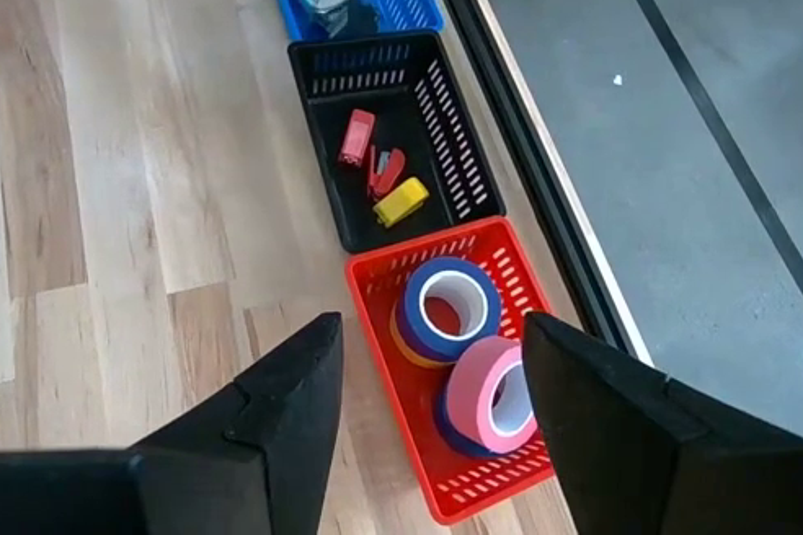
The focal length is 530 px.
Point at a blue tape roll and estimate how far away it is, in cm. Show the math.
Position in the image: (448, 279)
Edges: (403, 336), (488, 278)
Span in the image = √((488 - 403)² + (336 - 278)²) = 103 px
Actual span ≈ 6.4 cm
Depth = focal length × actual span / span in the image = 530 × 6.4 / 103 = 32.9 cm
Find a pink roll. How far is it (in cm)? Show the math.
Position in the image: (490, 418)
Edges: (476, 343), (499, 451)
Span in the image = √((499 - 476)² + (451 - 343)²) = 110 px
Actual span ≈ 6.0 cm
Depth = focal length × actual span / span in the image = 530 × 6.0 / 110 = 28.9 cm
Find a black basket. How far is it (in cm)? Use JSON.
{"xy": [382, 75], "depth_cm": 41.1}
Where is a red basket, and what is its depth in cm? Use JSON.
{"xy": [465, 483], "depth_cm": 31.1}
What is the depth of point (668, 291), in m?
1.429
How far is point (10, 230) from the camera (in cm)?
33.4
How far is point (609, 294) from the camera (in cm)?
38.9
